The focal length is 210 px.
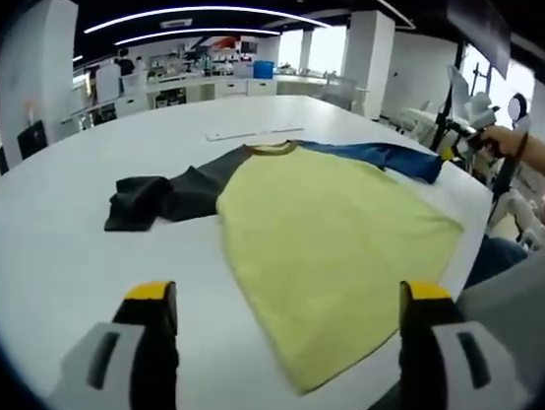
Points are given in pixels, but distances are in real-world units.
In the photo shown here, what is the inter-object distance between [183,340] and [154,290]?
10.2cm

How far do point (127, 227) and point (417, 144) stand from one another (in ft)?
3.01

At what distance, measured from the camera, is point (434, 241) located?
248mm

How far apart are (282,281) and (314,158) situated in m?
0.30

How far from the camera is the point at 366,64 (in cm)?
330.4

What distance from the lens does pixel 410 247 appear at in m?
0.24

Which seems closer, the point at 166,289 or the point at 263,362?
the point at 166,289

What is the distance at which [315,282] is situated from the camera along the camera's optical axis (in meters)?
0.21

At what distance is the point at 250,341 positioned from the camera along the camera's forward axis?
0.16 meters

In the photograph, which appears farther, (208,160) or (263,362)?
(208,160)

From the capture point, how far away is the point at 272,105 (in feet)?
2.80

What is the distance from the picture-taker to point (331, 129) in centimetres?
63.5

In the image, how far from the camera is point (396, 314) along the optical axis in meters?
0.17

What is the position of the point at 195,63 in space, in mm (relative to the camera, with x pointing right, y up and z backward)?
(-2205, 3826, -4469)

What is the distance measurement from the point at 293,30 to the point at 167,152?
7.29m

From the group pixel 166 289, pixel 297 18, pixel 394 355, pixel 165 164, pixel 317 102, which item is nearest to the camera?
pixel 166 289

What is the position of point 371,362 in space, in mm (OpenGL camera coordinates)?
(86, -145, -133)

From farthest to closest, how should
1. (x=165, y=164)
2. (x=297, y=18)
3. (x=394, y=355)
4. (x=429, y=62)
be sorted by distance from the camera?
(x=297, y=18)
(x=429, y=62)
(x=165, y=164)
(x=394, y=355)

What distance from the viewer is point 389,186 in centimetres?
36.6

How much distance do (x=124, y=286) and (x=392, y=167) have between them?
1.824ft

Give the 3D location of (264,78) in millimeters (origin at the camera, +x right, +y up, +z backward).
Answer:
(-133, 1646, -2363)

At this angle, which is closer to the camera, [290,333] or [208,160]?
[290,333]

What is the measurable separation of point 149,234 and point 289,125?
52.7 cm
